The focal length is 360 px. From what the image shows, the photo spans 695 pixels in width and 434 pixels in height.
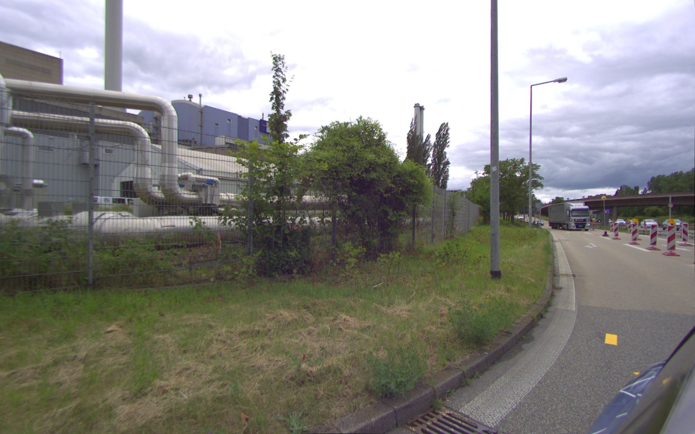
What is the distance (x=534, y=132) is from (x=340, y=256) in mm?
24740

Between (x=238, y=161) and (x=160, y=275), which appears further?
(x=238, y=161)

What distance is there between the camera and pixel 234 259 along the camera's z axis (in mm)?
6569

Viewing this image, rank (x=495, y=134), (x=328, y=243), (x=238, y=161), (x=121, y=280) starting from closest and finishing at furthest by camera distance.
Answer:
(x=121, y=280) → (x=238, y=161) → (x=495, y=134) → (x=328, y=243)

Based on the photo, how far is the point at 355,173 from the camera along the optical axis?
8362 mm

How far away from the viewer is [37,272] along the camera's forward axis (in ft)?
15.5

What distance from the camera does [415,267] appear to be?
8739 millimetres

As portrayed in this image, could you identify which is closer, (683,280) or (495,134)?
(495,134)

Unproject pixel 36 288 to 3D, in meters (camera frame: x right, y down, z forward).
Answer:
(-4.01, 0.95, 4.71)

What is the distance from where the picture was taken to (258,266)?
6.98 m

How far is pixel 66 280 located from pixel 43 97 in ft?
7.73

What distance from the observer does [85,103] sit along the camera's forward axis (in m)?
4.89

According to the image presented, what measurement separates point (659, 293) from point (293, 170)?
25.3 feet

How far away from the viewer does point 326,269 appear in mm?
8166

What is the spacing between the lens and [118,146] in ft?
17.2

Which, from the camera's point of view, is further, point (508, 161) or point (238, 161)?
point (508, 161)

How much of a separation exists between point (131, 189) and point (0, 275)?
177 centimetres

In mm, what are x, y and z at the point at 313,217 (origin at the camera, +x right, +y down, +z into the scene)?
(-663, 108, 8211)

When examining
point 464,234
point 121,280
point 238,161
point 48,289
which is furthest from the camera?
point 464,234

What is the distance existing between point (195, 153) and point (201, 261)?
5.79 feet

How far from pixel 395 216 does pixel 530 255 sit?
4935 mm

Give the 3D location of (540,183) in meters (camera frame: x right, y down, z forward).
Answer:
(30.93, -4.39, 56.07)

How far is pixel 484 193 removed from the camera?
44.1 metres
